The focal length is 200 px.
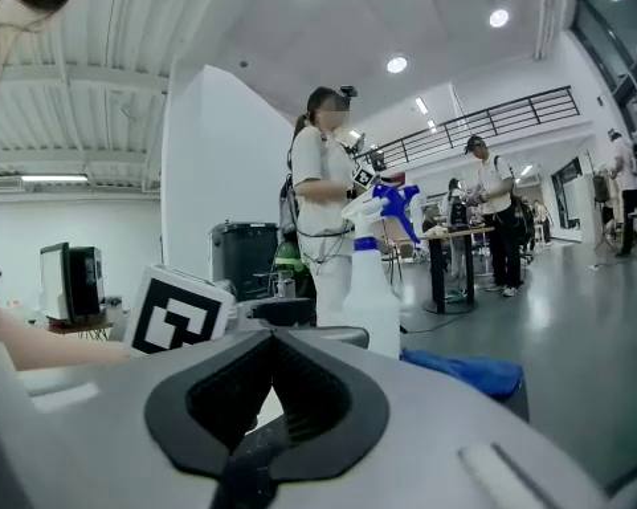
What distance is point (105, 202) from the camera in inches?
100.50

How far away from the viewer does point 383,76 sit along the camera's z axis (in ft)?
13.519

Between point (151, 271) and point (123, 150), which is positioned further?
point (123, 150)

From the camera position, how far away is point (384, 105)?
5.065 metres

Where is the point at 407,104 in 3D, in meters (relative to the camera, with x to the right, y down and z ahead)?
(2.851, -4.382, 5.013)

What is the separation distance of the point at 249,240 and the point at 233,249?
0.485 ft

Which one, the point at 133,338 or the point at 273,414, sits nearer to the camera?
the point at 133,338

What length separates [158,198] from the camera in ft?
11.023

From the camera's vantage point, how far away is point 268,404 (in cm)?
24.5

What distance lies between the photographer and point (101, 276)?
90.7 cm

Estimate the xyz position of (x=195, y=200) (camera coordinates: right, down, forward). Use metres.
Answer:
(-0.729, -0.320, 1.021)

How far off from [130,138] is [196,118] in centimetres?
188.7

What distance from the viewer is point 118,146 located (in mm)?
1700

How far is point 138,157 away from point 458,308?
14.583ft

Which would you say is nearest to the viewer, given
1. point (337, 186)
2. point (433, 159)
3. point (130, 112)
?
point (337, 186)

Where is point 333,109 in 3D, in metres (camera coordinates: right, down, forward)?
(0.097, -0.704, 0.852)

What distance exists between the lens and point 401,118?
17.697 feet

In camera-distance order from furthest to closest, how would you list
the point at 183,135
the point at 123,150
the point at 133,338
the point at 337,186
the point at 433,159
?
the point at 433,159 → the point at 123,150 → the point at 183,135 → the point at 337,186 → the point at 133,338

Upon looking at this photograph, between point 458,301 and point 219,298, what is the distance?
7.677 feet

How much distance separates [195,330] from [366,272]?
194 mm

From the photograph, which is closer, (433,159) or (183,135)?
(183,135)

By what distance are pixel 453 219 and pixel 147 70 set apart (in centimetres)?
388.7

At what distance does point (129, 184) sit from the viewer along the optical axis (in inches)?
113.23
